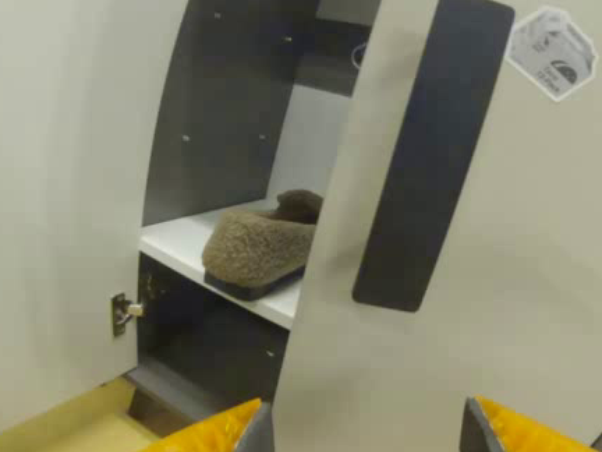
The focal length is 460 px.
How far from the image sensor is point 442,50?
0.509ft

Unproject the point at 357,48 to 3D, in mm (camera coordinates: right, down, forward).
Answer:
(74, -288, 586)

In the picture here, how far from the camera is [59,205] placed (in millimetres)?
355

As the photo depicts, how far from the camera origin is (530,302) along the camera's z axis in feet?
0.67

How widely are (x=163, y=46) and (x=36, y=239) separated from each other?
231 millimetres

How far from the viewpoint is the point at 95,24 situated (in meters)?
0.31

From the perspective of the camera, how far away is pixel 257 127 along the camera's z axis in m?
0.60

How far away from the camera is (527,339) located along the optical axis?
21.1cm

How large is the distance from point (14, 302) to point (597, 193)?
1.452ft

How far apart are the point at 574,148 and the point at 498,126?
0.04 metres

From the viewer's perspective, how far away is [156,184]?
47.1 centimetres

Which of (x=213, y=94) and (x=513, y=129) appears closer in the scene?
(x=513, y=129)

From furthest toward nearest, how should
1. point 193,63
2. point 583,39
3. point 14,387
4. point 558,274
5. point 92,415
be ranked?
point 92,415
point 193,63
point 14,387
point 558,274
point 583,39

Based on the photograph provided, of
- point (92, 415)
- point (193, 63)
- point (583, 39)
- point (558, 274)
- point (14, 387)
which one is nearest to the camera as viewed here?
point (583, 39)

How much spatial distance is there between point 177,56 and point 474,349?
403 mm

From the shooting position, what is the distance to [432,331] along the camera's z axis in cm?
22.0

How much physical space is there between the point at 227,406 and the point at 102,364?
158 mm

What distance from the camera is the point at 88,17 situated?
29.8 cm

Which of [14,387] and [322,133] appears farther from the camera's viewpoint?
[322,133]

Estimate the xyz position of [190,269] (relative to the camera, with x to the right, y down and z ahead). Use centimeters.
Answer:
(-10.9, 4.8, 42.3)

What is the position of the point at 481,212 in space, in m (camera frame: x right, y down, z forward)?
(0.085, -0.007, 0.197)

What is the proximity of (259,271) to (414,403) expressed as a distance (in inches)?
6.98

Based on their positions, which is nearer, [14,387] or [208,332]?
[14,387]
